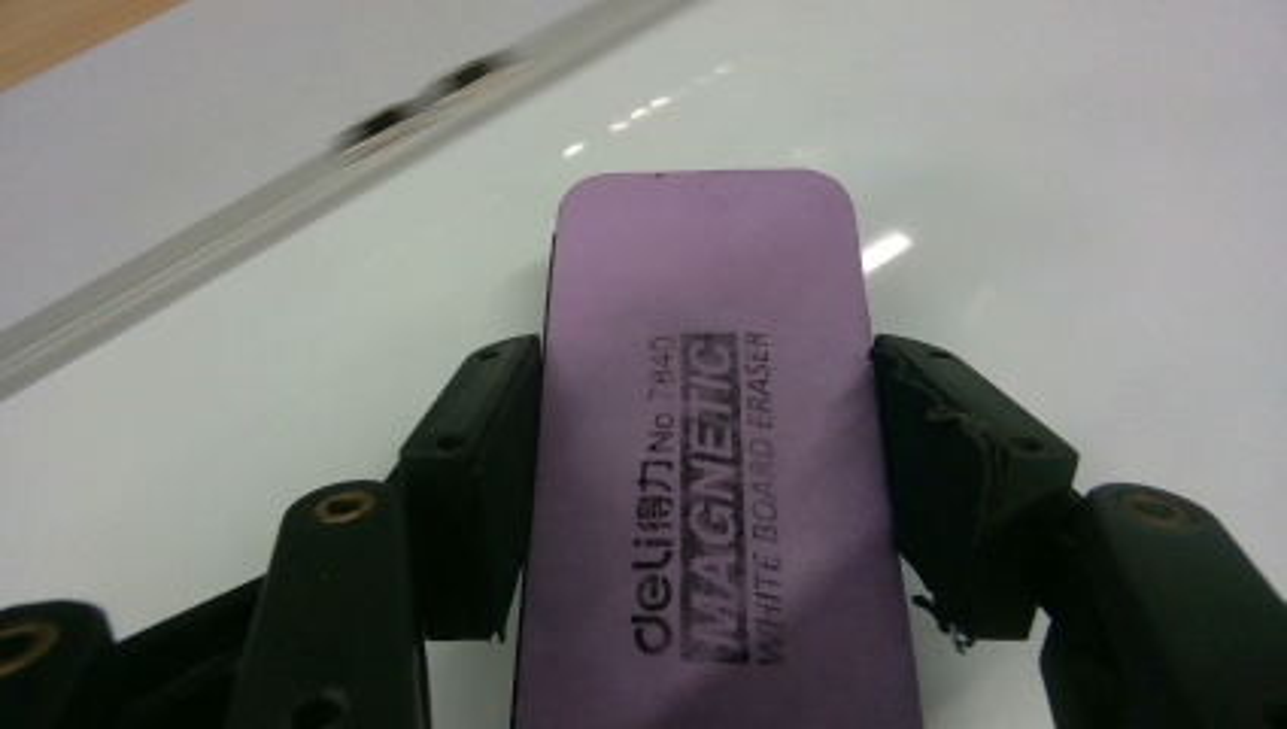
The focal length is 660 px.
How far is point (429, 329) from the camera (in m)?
0.144
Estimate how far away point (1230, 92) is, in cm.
14.5
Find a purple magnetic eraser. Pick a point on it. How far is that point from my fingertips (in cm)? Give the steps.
Where the fingertips would meet: at (699, 408), depth ≈ 11.4 cm
Purple magnetic eraser: at (717, 609), depth ≈ 7.7 cm
Forward = object depth - fingertip depth = 7.7 - 11.4 = -3.7 cm
Right of the fingertips ≈ -0.1 cm
Down from the fingertips ≈ 2.1 cm
Total distance = √(forward² + right² + down²) = √((-3.7)² + (-0.1)² + 2.1²) = 4.3 cm
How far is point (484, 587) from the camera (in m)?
0.071
